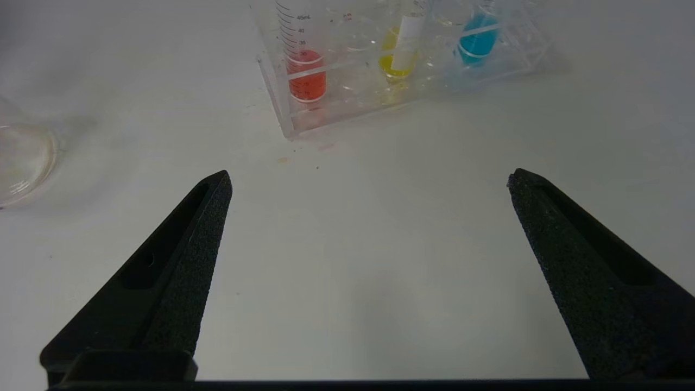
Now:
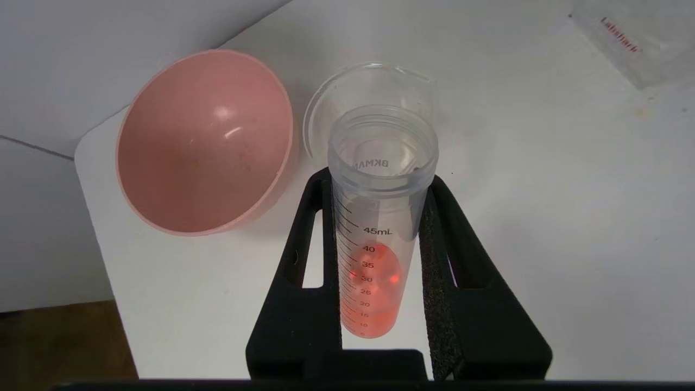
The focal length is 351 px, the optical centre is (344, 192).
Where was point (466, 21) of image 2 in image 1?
[169, 39]
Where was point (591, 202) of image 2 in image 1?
hidden
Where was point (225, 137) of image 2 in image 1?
out of view
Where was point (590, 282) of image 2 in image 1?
hidden
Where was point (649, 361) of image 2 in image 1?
out of view
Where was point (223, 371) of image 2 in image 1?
out of view
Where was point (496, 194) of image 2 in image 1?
[112, 210]
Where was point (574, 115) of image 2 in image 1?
[225, 149]
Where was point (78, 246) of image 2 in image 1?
out of view
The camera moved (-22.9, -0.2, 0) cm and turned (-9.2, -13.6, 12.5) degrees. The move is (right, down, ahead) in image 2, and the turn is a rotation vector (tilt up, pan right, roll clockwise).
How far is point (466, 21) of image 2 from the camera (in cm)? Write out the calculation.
In image 1: (169, 39)
Lens distortion: small
Without the rotation = (169, 39) rotated by (9.2, 13.6, -12.5) degrees = (221, 19)
Shift in x = 221 - 466 = -245 px
Pixels from centre = 221 - 344 = -123 px
Depth = (focal length × move right - pixels from centre × move ahead) / shift = (351 × (-22.9) - (-123) × 0) / (-245) = (-8037.9 - 0) / (-245) = -8037.9 / (-245) = 32.8 cm
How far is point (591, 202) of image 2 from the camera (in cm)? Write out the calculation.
In image 1: hidden, so can't triangulate
Estimated depth ≈ 27.2 cm
